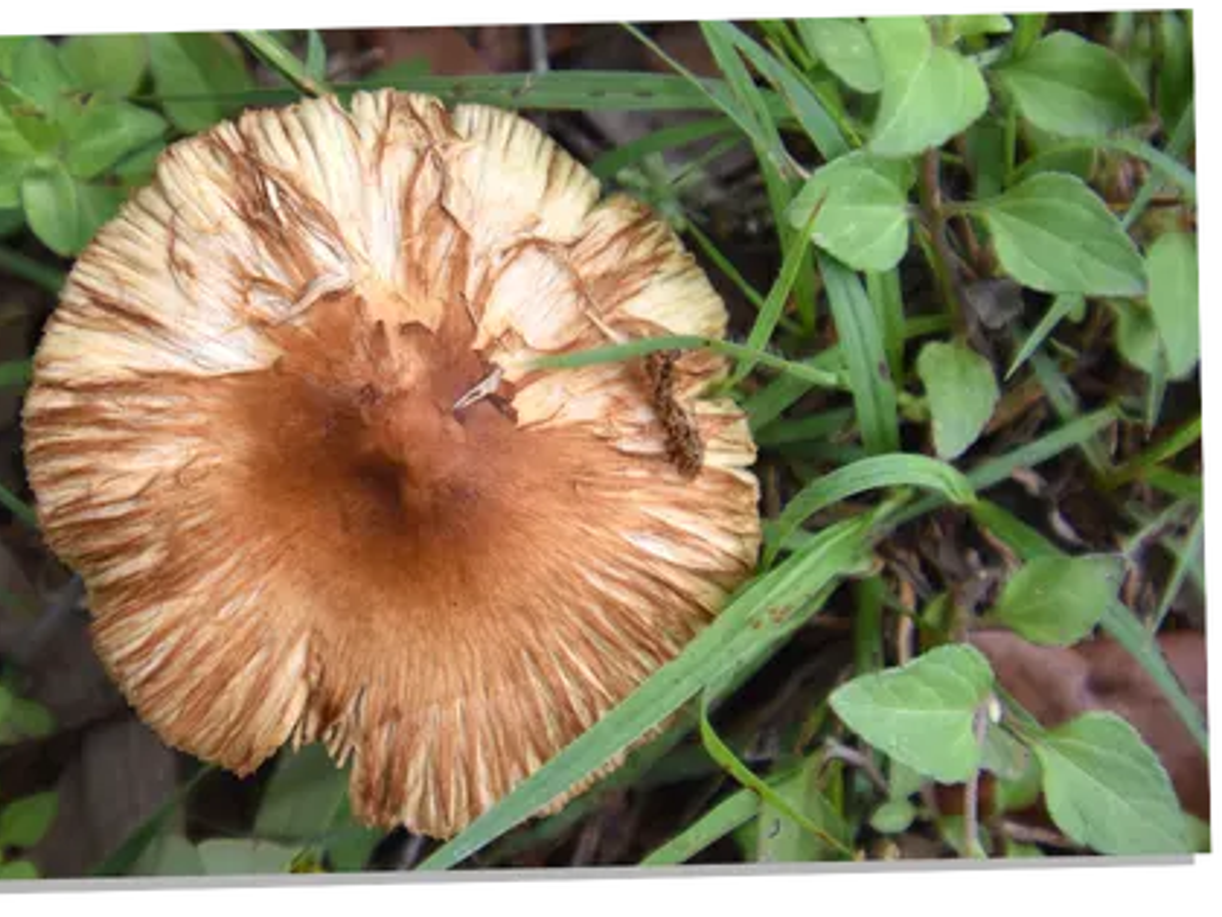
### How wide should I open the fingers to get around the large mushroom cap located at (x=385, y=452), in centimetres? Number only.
6.8

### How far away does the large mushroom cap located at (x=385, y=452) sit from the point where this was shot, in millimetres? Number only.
186

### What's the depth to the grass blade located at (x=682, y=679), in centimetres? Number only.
19.4

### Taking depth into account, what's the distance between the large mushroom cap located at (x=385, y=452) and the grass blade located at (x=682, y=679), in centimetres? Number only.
3.7

